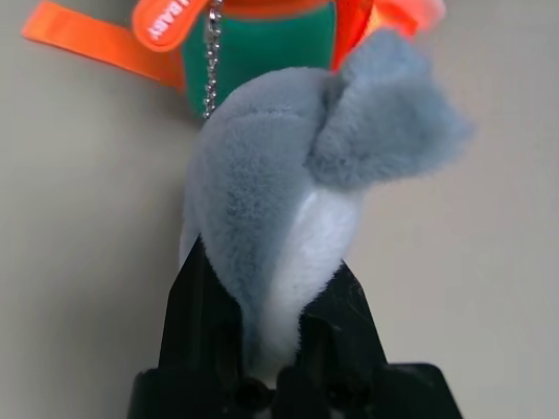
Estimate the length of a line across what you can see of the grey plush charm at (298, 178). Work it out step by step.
Actual span ≈ 6.1 cm
Endpoints: (219, 279), (408, 42)
Apparent span = sqrt((408 - 219)^2 + (279 - 42)^2) = 303 px
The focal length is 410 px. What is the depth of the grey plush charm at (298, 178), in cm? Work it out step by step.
Depth = focal length * actual span / apparent span = 410 * 6.1 / 303 = 8.3 cm
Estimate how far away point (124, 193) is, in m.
0.20
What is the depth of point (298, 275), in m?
0.08
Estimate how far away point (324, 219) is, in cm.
8.1
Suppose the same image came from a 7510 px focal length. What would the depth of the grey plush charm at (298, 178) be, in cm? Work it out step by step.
Depth = focal length * actual span / apparent span = 7510 * 6.1 / 303 = 151.2 cm
